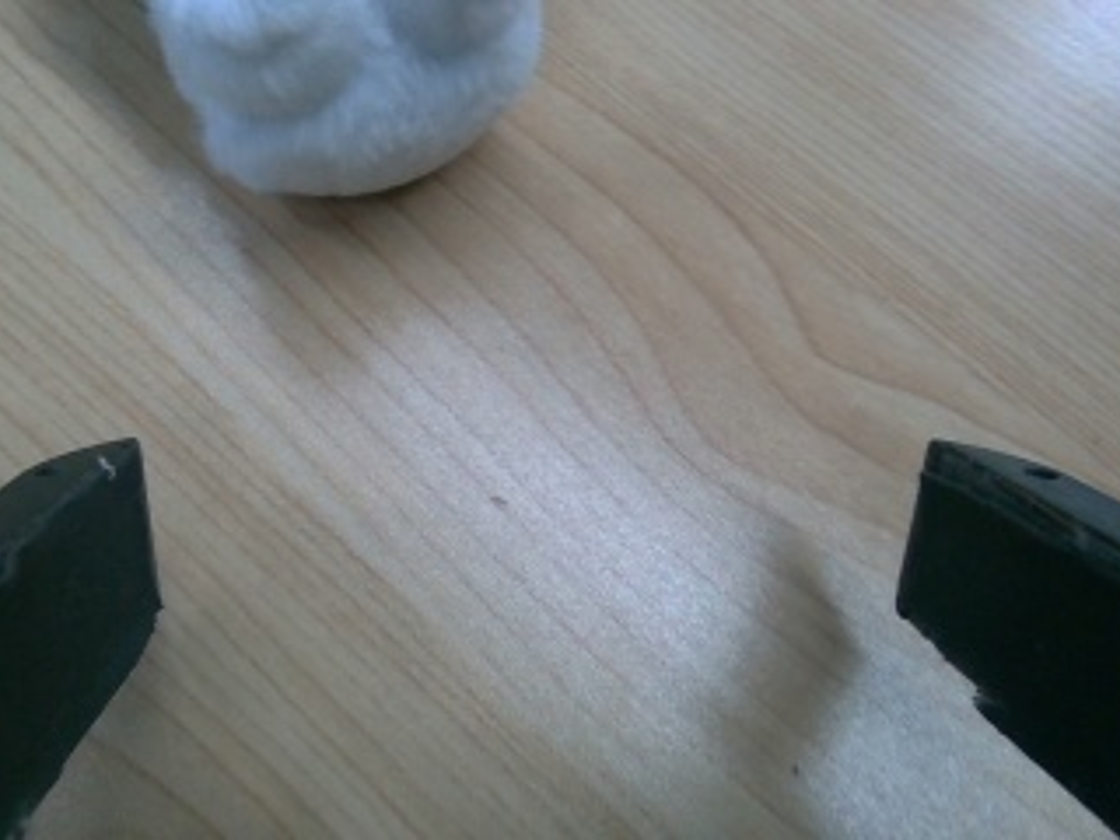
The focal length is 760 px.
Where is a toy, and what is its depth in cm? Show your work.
Location: (348, 78)
Opposite edges: (187, 98), (512, 98)
Size in pixels = 512 - 187 = 325 px
Real size: about 4.4 cm
Distance from the camera = focal length * real size / size in pixels = 760 * 4.4 / 325 = 10.3 cm
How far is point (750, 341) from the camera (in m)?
0.12
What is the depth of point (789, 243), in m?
0.13
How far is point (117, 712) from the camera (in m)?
0.10
